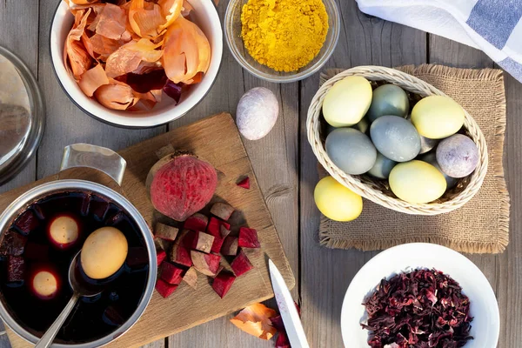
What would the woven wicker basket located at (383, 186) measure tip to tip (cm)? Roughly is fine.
~19 centimetres

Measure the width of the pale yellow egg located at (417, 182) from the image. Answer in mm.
~41 millimetres

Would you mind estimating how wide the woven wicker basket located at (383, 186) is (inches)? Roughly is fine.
~5 inches

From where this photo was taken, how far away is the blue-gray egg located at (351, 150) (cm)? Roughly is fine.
~86 centimetres

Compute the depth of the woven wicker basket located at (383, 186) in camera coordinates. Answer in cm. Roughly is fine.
~90 centimetres

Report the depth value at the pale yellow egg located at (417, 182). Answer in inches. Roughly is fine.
~34 inches

